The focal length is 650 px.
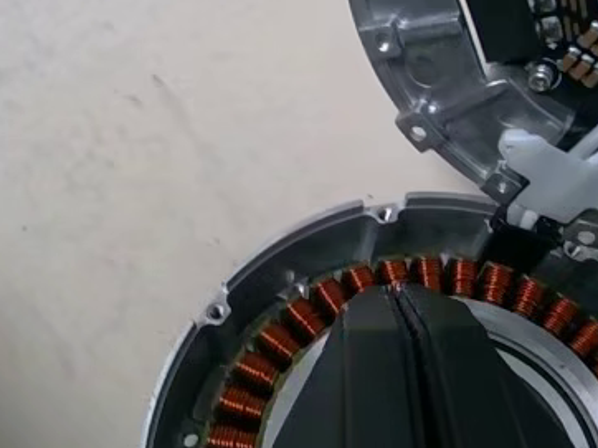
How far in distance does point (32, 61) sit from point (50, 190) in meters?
0.040

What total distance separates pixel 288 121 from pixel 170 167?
0.100 ft

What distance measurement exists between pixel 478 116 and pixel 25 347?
97 mm

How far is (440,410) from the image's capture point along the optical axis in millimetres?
66

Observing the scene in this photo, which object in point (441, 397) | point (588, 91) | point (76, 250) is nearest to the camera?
point (441, 397)

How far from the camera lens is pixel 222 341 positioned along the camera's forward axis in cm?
10.6

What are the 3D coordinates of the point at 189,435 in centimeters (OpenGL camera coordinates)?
(-1.7, -3.2, -10.0)

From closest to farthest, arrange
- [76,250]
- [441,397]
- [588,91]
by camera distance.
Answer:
[441,397], [588,91], [76,250]

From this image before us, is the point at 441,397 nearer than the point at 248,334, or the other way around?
the point at 441,397

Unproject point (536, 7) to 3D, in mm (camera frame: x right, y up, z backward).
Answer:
(34, 31, -94)

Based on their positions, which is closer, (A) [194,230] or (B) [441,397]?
(B) [441,397]

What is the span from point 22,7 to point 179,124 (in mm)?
59

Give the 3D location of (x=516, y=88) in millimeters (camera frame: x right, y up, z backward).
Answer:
(34, 21, -100)

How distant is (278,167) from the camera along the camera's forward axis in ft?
0.504

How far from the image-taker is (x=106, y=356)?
5.15 inches

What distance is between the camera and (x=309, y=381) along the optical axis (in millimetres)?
78

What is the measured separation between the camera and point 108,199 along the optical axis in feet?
0.487

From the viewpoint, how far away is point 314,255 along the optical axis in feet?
0.375

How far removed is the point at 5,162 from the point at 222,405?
85mm

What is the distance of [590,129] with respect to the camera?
0.337 feet

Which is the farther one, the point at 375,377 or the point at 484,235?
the point at 484,235

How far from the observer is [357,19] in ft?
0.332

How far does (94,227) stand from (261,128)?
45 millimetres
